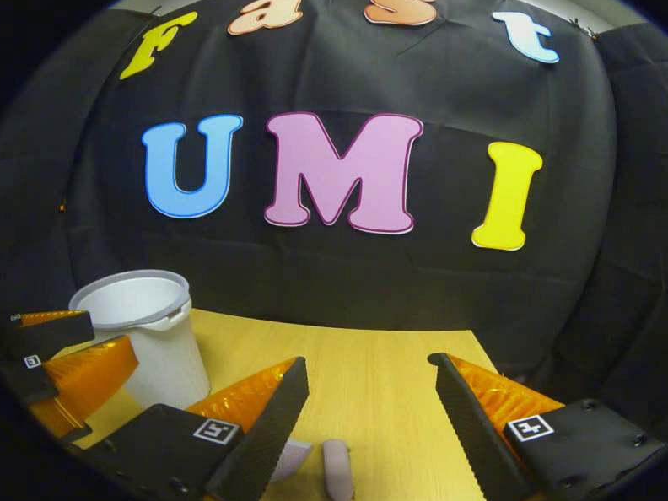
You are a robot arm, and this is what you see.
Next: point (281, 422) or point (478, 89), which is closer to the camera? point (281, 422)
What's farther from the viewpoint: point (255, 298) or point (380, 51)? point (255, 298)
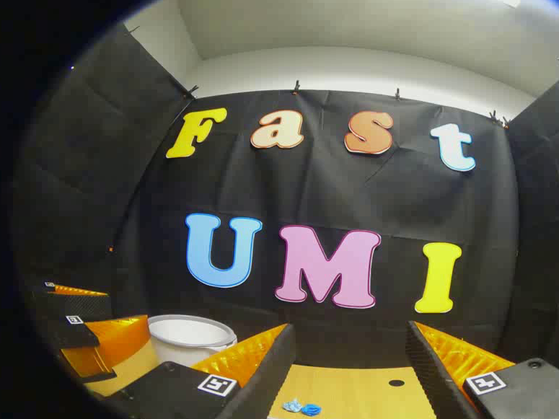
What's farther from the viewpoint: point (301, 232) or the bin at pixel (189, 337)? point (301, 232)
